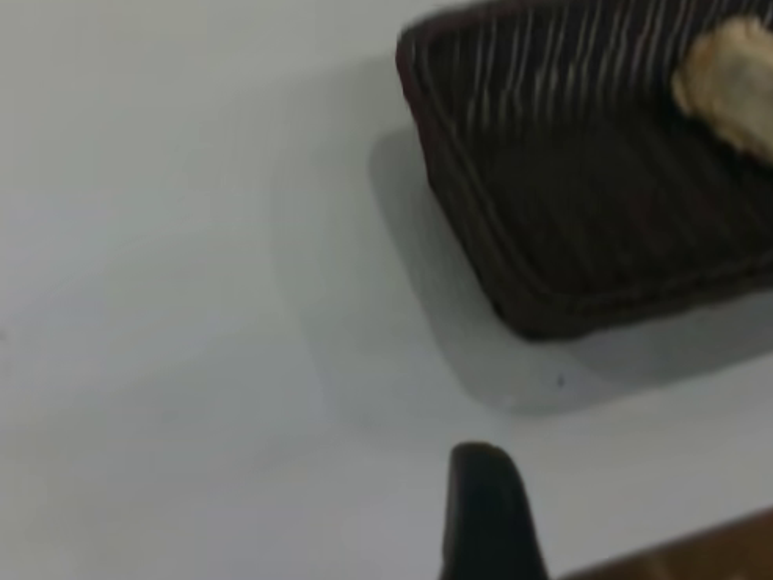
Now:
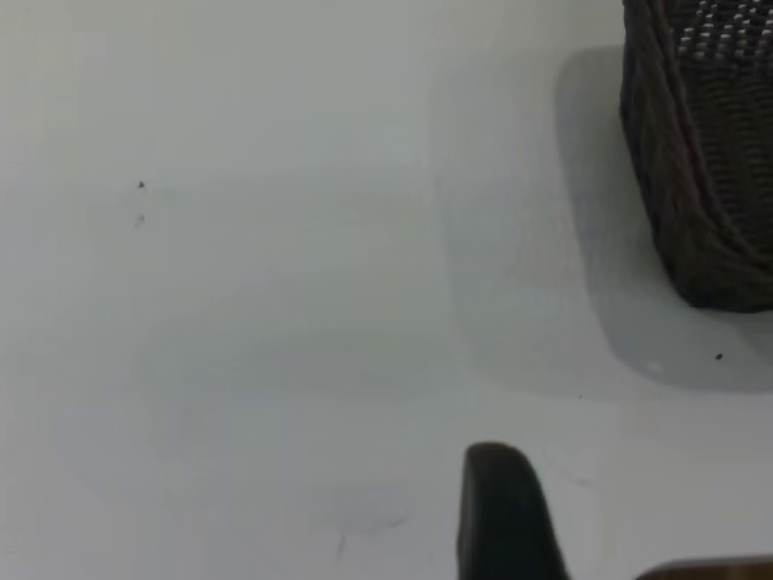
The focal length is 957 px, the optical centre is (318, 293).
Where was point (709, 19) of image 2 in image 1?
[485, 93]
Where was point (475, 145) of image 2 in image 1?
[312, 236]
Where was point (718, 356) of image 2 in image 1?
[560, 382]
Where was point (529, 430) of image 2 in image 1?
[413, 486]
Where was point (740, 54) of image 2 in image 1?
[520, 115]
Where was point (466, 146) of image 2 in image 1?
[304, 240]
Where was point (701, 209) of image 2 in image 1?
[508, 268]
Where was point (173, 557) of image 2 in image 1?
out of view
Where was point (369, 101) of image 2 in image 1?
[208, 216]
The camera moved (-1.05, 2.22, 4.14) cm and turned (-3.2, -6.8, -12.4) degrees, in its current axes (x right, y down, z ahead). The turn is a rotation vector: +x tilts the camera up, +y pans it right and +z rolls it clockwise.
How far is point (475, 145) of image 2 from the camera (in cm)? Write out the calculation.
Match in image 1: (312, 236)
Lens distortion: small
With the camera's turn undone = (312, 236) rotated by (3.2, 6.8, 12.4) degrees = (444, 194)
Disparity in y = 194 - 145 = 49 px
Pixels from centre = 194 - 293 = -99 px
Depth = (focal length * move down - pixels from centre * move ahead) / disparity = (957 * 2.22 - (-99) * 4.14) / 49 = (2124.54 - (-409.86)) / 49 = 2534.4 / 49 = 51.7 cm
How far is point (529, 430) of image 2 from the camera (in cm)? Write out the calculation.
Match in image 1: (413, 486)
Lens distortion: small
With the camera's turn undone = (413, 486) rotated by (3.2, 6.8, 12.4) degrees = (489, 462)
Disparity in x = 489 - 529 = -40 px
Pixels from centre = 489 - 318 = 171 px
Depth = (focal length * move right - pixels from centre * move ahead) / disparity = (957 * (-1.05) - 171 * 4.14) / (-40) = (-1004.85 - 707.94) / (-40) = -1712.79 / (-40) = 42.8 cm
